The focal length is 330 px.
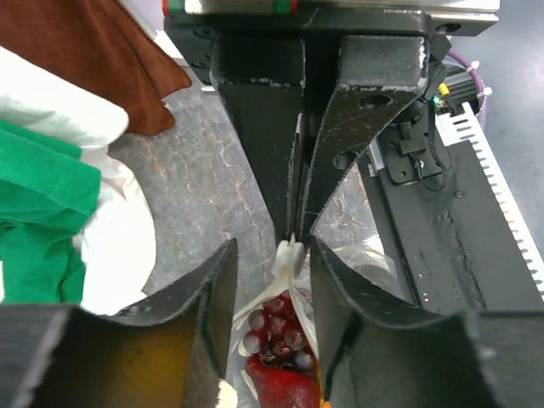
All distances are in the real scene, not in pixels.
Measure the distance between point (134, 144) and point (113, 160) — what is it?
142 mm

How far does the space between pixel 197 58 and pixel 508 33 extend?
0.491 metres

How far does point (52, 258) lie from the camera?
418mm

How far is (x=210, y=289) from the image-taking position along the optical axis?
0.089 m

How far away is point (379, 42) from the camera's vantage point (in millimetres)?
74

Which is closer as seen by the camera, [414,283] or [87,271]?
[414,283]

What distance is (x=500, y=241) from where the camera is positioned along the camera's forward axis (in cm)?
35.1

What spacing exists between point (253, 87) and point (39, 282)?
18.36 inches

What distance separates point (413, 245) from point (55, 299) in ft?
1.451

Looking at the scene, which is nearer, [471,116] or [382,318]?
[382,318]

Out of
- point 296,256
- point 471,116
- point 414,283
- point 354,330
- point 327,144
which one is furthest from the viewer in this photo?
point 471,116

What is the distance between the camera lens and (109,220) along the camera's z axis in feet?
1.445

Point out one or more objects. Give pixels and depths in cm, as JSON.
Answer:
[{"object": "peach", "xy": [285, 387], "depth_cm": 27.1}, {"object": "zipper", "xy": [289, 255], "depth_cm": 14.7}]

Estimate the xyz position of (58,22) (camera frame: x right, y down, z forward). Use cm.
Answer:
(-21.9, -18.3, 33.0)

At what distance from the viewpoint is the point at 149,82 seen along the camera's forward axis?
41.5cm

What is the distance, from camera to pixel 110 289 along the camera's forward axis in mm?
422

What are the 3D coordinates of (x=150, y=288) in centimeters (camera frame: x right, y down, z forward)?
(-16.4, 10.8, 43.1)

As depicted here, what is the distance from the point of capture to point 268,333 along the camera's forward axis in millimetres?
299
